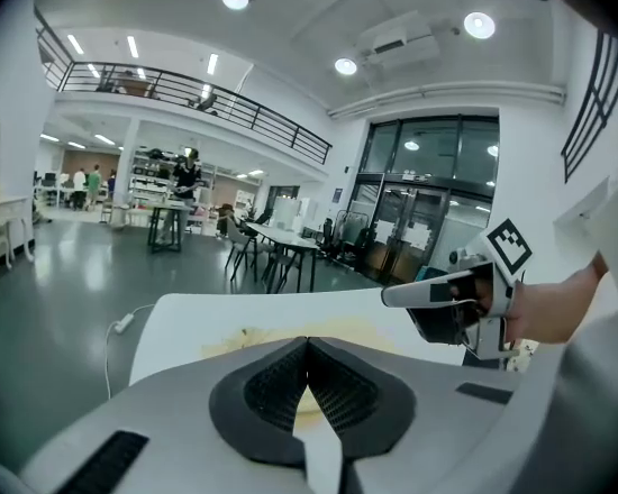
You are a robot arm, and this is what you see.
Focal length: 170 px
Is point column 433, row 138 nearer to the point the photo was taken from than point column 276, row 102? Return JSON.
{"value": true}
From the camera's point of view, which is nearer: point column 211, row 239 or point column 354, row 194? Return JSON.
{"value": "point column 211, row 239"}
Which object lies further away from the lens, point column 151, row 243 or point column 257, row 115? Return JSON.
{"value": "point column 257, row 115"}
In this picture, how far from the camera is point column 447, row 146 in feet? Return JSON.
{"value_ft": 9.9}
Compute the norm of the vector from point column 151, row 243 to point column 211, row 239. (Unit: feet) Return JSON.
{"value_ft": 5.0}
